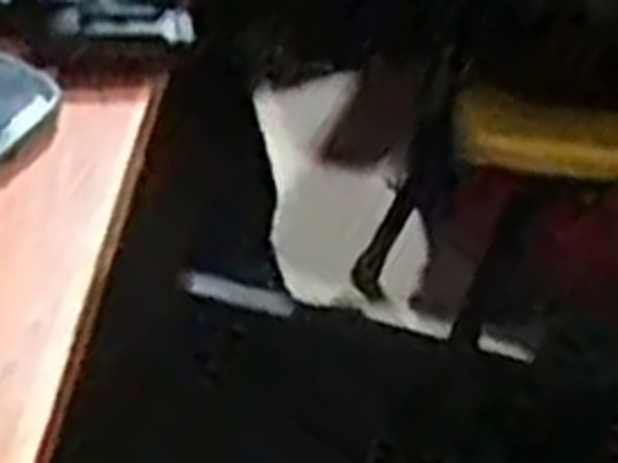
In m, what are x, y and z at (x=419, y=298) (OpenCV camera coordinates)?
(0.094, 0.057, 1.373)

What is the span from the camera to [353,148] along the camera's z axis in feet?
4.720

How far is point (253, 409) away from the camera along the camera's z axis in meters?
0.883

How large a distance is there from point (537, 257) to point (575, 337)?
0.050 meters

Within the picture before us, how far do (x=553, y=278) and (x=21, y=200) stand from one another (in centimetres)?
46.2

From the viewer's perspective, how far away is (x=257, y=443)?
875 millimetres

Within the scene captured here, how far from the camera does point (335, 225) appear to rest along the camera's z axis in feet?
4.700

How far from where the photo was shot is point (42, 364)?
45.3 cm

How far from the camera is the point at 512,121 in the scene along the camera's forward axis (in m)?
0.887

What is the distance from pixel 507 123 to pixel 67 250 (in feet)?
1.451

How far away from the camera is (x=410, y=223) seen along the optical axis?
1355mm

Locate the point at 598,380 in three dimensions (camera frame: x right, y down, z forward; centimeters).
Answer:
(16.2, 8.3, 90.4)

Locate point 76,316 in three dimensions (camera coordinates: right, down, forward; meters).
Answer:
(-0.068, 0.025, 0.474)

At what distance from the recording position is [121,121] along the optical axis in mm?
535

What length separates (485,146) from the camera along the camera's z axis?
35.52 inches
